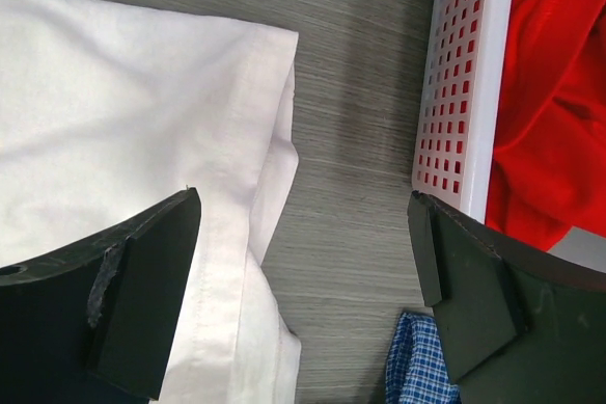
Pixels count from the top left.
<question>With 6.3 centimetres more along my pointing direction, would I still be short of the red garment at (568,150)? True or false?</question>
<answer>False.</answer>
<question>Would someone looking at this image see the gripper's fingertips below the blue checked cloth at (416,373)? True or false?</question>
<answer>False.</answer>
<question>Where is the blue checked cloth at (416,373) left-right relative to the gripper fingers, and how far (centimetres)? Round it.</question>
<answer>right by 8</answer>
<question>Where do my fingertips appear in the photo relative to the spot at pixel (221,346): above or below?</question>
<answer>Above.</answer>
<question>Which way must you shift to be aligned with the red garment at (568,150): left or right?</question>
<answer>right</answer>
